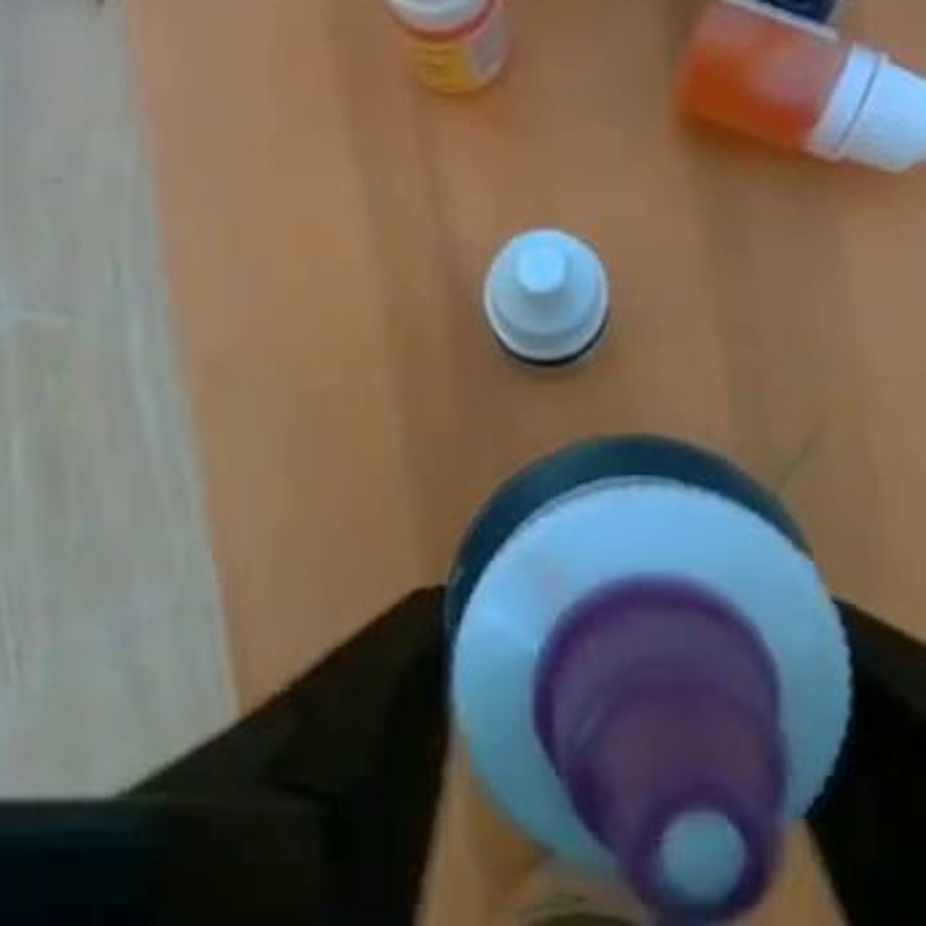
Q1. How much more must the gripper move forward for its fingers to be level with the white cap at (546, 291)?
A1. Approx. 19 mm.

